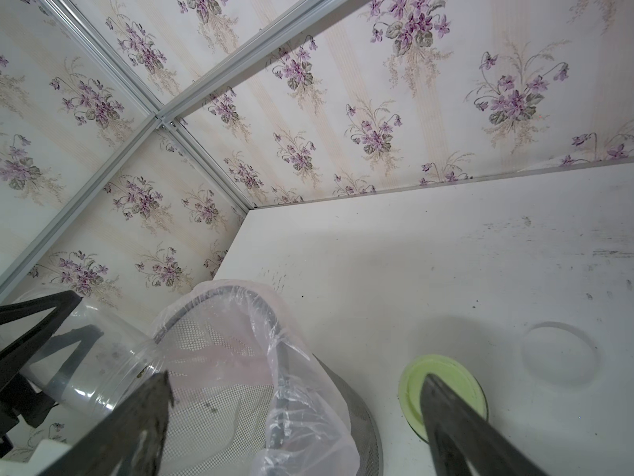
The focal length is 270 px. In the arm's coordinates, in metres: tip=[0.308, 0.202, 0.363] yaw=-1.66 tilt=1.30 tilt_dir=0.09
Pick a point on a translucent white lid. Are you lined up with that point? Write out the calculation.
Translucent white lid: pixel (559, 354)
Spot straight below the gripper: below the picture
Error right in the picture ~ 0.152 m
Error up in the picture ~ 0.107 m
Picture right, in the arm's axes = (cos(yaw), sin(yaw)) = (cos(-1.66), sin(-1.66)) = (-0.089, -0.996)
Picture up, in the arm's axes = (-sin(yaw), cos(yaw)) = (0.996, -0.089)
Move = error right * picture right + error up * picture up = 0.152 * (-0.089, -0.996) + 0.107 * (0.996, -0.089) = (0.093, -0.161) m
Goal = tip + move = (0.308, 0.202) + (0.093, -0.161) = (0.401, 0.041) m
Distance to move = sqrt(0.093**2 + (-0.161)**2) = 0.186 m
Lined up (within 0.02 m)? 0.186 >= 0.02, so no
